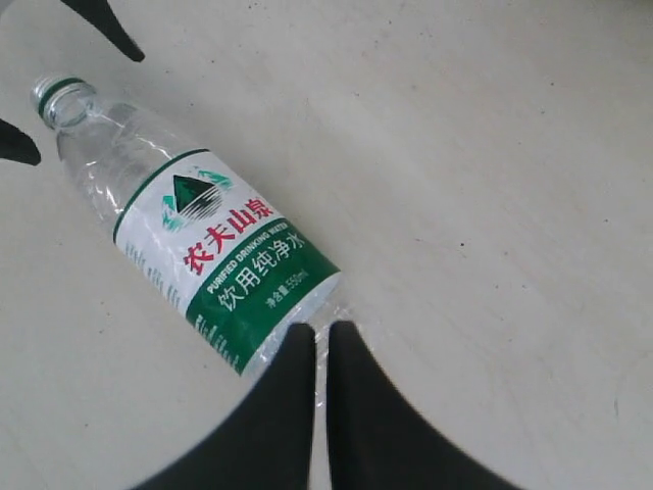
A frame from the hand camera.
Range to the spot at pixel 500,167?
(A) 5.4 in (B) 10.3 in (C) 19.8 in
(B)
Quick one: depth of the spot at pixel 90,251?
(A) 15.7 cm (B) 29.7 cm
(B)
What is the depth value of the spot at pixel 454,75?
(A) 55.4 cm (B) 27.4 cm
(B)
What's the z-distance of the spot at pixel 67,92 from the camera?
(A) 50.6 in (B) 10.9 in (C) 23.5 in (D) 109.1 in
(B)
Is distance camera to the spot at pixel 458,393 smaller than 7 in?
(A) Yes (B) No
(B)
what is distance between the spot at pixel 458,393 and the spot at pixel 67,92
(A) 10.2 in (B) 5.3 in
(A)
